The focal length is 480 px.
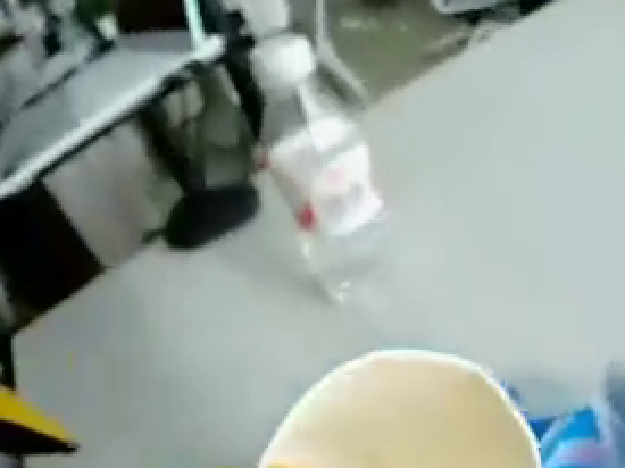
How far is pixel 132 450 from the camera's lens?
27.3cm

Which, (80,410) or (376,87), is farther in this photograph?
(376,87)

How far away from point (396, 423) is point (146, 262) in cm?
37.8

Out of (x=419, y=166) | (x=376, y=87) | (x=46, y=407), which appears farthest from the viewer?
(x=376, y=87)

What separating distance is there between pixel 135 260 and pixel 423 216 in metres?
0.28

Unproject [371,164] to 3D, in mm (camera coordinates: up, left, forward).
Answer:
(66, -57, 457)

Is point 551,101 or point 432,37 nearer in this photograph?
point 551,101

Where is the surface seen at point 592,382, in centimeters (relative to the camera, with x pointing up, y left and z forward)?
(-7.7, -15.6, 22.3)

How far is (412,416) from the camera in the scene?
11.4 centimetres

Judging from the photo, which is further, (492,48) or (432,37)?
(432,37)

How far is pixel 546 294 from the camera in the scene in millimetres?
279

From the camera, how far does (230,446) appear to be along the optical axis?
0.855ft

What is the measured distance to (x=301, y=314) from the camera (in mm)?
331

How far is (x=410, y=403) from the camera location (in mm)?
114

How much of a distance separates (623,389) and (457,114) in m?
0.36

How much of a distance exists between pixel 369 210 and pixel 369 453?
0.19 metres

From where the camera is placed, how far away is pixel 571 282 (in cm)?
27.9

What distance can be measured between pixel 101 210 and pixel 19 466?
1.53 meters

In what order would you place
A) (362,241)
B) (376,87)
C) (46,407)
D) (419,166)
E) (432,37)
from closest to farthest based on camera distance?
(362,241)
(46,407)
(419,166)
(376,87)
(432,37)

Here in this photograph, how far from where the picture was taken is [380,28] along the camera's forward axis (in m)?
3.23

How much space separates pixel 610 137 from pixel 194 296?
0.40 meters

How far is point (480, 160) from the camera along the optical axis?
411 millimetres

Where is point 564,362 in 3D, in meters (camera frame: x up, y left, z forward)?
(-0.069, -0.144, 0.239)
